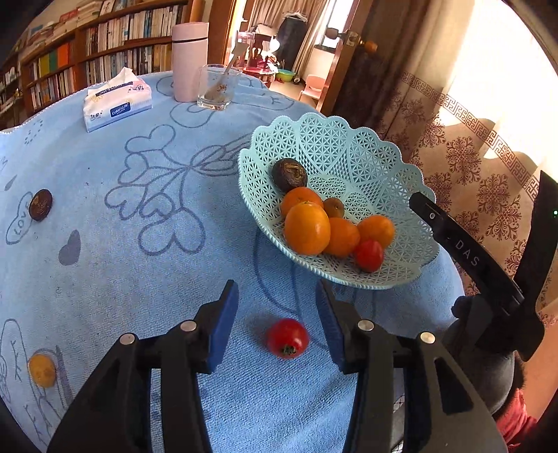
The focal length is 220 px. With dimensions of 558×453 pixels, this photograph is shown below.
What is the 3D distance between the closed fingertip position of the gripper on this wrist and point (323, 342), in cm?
6.4

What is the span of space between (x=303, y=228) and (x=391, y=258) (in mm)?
102

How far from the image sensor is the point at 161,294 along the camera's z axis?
139 mm

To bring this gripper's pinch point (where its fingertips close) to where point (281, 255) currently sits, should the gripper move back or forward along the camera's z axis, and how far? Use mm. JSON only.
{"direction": "forward", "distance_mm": 54}

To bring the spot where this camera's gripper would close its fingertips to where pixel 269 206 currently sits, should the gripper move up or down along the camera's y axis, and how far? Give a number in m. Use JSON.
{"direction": "up", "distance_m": 0.056}

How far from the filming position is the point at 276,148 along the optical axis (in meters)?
0.224

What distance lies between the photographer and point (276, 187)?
8.60 inches

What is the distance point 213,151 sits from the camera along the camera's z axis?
0.810 ft

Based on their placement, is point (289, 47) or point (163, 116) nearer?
point (163, 116)

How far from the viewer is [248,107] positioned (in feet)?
1.109

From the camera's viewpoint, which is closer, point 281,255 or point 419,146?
point 281,255

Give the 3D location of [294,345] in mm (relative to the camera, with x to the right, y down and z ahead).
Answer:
(10, 67, 111)

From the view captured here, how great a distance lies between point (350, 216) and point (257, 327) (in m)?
0.151

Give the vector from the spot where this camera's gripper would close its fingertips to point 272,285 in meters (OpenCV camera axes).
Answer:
(-0.003, 0.009, 0.036)

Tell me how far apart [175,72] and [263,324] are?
15.99 inches

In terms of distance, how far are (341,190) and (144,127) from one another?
11.44 inches

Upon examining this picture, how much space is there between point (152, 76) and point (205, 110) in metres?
0.223

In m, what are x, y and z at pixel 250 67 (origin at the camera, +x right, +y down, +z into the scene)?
(-0.351, -2.175, 2.256)

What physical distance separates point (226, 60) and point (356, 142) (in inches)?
53.46

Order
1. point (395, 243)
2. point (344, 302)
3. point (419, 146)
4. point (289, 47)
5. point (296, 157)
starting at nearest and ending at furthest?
point (344, 302) → point (395, 243) → point (296, 157) → point (419, 146) → point (289, 47)

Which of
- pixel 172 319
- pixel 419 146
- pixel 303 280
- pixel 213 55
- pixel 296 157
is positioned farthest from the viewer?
pixel 213 55

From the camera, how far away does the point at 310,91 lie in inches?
93.59

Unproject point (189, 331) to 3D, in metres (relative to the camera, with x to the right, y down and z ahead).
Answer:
(-0.034, 0.039, 0.071)

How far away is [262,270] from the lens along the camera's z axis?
172 millimetres

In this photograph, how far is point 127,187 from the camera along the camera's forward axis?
0.184 meters

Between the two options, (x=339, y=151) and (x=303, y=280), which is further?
(x=339, y=151)

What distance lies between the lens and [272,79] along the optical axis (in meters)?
2.651
